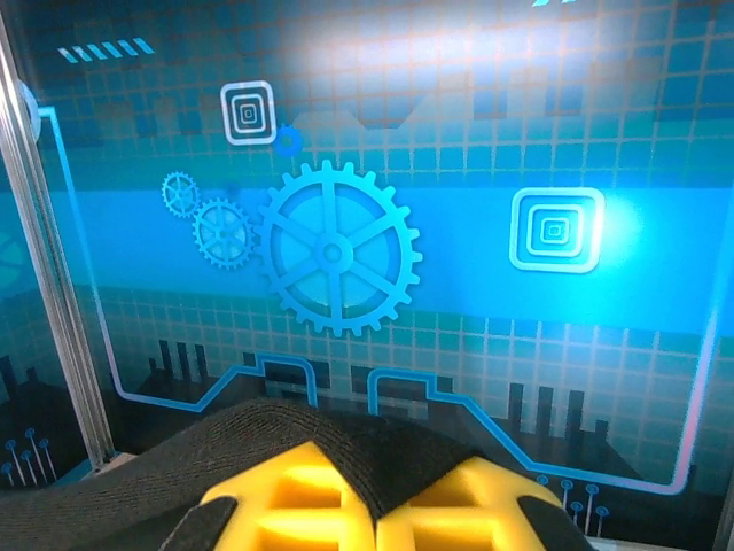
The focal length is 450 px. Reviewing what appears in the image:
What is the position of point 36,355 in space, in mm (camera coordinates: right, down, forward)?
(-669, 151, 894)

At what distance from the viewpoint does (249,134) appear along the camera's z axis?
70.0 cm

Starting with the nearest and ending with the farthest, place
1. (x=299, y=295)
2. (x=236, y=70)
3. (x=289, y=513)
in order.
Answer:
1. (x=289, y=513)
2. (x=236, y=70)
3. (x=299, y=295)

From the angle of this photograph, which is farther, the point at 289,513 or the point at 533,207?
the point at 533,207

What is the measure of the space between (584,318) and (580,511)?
1.089ft

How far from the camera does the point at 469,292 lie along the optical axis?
66.7 centimetres

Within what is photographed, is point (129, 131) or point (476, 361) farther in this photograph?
point (129, 131)

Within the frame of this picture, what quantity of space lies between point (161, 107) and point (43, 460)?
76.1 centimetres

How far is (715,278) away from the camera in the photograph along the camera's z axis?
0.56m

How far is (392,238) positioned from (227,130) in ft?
1.03

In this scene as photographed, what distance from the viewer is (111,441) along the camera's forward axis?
3.395 feet

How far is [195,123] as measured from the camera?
72.3 centimetres

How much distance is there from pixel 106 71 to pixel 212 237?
322 mm

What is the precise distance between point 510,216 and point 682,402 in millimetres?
350

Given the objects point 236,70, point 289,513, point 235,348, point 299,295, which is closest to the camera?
point 289,513

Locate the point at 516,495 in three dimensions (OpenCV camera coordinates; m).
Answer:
(0.021, 0.030, 0.063)

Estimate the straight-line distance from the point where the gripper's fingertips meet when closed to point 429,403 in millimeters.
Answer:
681

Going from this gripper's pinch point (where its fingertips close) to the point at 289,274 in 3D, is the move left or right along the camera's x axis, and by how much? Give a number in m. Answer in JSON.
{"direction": "left", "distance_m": 0.134}

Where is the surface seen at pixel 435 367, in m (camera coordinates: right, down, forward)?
(0.107, 0.141, 0.722)

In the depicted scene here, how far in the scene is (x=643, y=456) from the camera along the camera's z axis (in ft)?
2.14

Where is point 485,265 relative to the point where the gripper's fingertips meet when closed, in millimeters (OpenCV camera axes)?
(167, -55, 555)

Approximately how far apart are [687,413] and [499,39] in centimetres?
56.2

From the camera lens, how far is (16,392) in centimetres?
86.2

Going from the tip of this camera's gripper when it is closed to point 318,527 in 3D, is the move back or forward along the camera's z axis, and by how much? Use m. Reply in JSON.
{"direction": "back", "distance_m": 0.035}

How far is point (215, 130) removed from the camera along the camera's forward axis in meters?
0.72

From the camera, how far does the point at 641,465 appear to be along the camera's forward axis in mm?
659

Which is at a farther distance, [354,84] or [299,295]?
[299,295]
